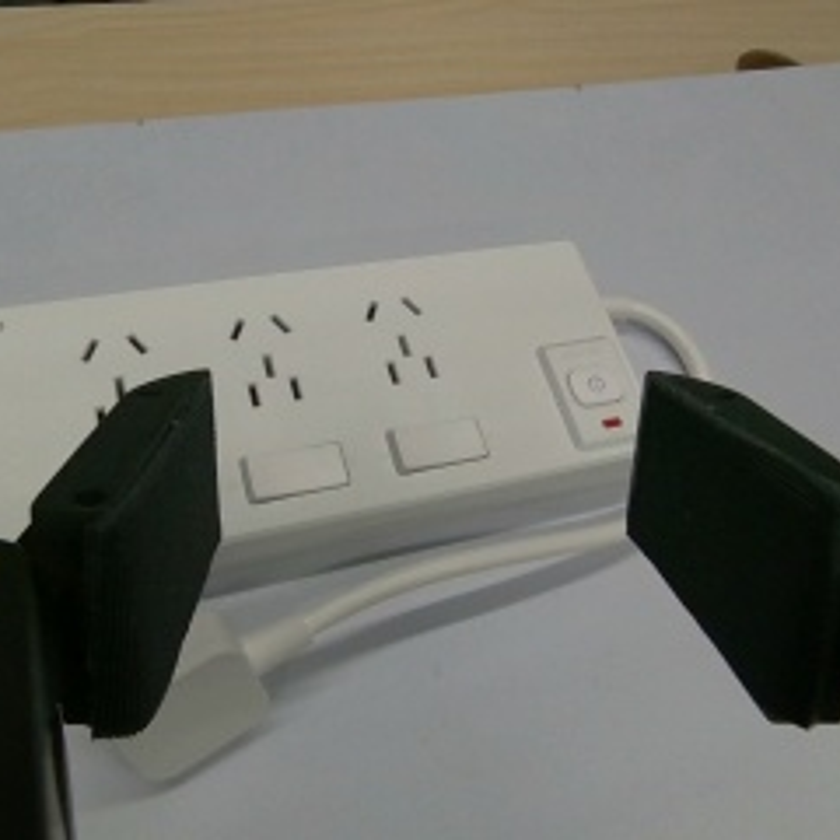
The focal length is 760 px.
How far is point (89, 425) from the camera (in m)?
0.211
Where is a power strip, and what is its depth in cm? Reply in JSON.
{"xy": [428, 383], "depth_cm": 23.6}
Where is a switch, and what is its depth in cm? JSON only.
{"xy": [299, 470], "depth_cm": 21.5}
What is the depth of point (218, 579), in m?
0.215
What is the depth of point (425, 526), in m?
0.233
